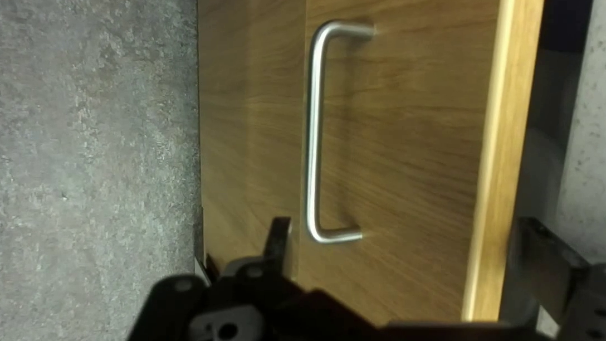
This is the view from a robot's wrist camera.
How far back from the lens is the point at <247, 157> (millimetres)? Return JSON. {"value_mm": 543}
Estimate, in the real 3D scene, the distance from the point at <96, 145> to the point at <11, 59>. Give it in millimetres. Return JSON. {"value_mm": 205}
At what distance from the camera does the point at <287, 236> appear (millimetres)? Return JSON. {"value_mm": 139}
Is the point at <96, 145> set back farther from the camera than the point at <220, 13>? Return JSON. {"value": true}
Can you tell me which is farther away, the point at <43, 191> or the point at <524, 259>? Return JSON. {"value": "point at <43, 191>"}
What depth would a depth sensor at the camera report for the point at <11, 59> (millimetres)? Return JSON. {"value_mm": 781}
